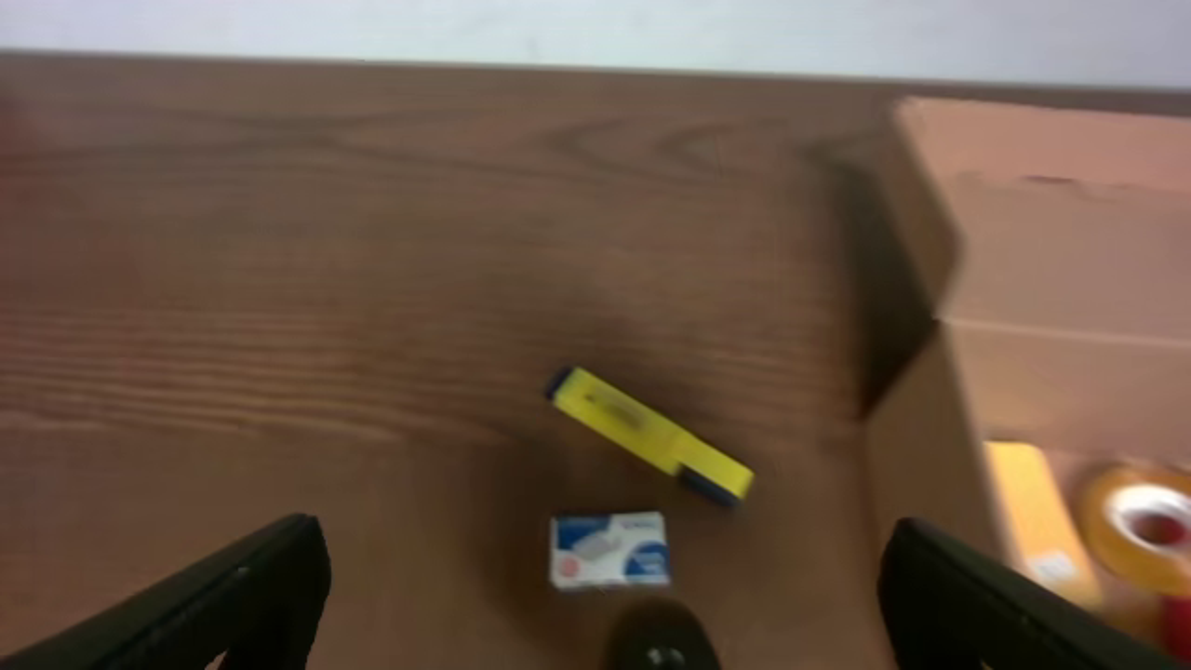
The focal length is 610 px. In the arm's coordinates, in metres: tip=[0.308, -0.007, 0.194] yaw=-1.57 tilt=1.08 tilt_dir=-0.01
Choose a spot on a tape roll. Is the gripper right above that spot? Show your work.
Tape roll: at (1136, 509)
Where the gripper would land: below the image
Error right in the image ≈ 0.259 m
Error up in the image ≈ 0.074 m
Image right, in the arm's axes = (cos(yaw), sin(yaw)) = (cos(-1.57), sin(-1.57)) = (0.001, -1.000)
Image up, in the arm's axes = (-sin(yaw), cos(yaw)) = (1.000, 0.001)
Move = error right × image right + error up × image up = 0.259 × (0.001, -1.000) + 0.074 × (1.000, 0.001) = (0.074, -0.259) m
Goal = tip + move = (0.308, -0.007) + (0.074, -0.259) = (0.382, -0.266) m
Distance to move = √(0.074² + (-0.259)²) = 0.269 m
Lined up (within 0.02 m)? 0.269 ≥ 0.02, so no
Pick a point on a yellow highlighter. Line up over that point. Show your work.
Yellow highlighter: at (581, 393)
Where the gripper would land: below the image
Error right in the image ≈ -0.004 m
Error up in the image ≈ 0.139 m
Image right, in the arm's axes = (cos(yaw), sin(yaw)) = (cos(-1.57), sin(-1.57)) = (0.001, -1.000)
Image up, in the arm's axes = (-sin(yaw), cos(yaw)) = (1.000, 0.001)
Move = error right × image right + error up × image up = -0.004 × (0.001, -1.000) + 0.139 × (1.000, 0.001) = (0.139, 0.004) m
Goal = tip + move = (0.308, -0.007) + (0.139, 0.004) = (0.447, -0.003) m
Distance to move = √(0.139² + 0.004²) = 0.139 m
Already lined up (within 0.02 m)? 0.139 ≥ 0.02, so no
